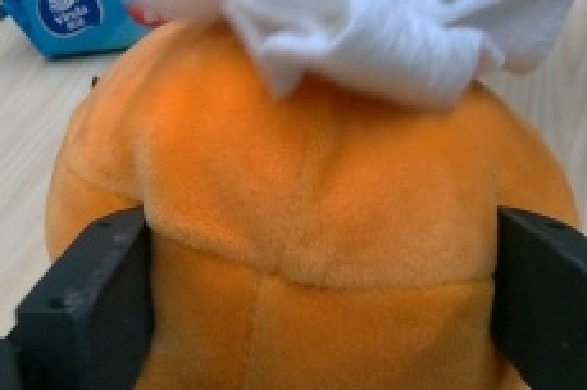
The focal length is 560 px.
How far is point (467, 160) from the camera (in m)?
0.08
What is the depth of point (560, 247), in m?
0.08
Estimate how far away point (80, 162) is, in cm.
9.5
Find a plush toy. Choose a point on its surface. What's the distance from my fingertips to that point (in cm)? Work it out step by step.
Where the fingertips would meet: at (321, 245), depth ≈ 11.4 cm
Plush toy: at (321, 183), depth ≈ 7.7 cm
Ahead = object depth - fingertip depth = 7.7 - 11.4 = -3.7 cm
Right of the fingertips ≈ -0.3 cm
Down from the fingertips ≈ -1.1 cm
Distance = √(ahead² + right² + down²) = √((-3.7)² + (-0.3)² + (-1.1)²) = 3.9 cm
